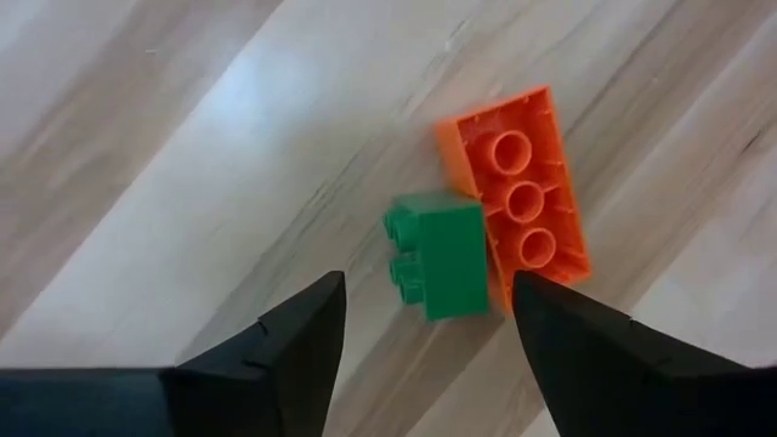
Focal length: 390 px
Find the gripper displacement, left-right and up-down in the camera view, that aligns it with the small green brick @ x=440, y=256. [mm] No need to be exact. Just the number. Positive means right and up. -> +3, +8
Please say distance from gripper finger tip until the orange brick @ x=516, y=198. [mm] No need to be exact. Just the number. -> 44
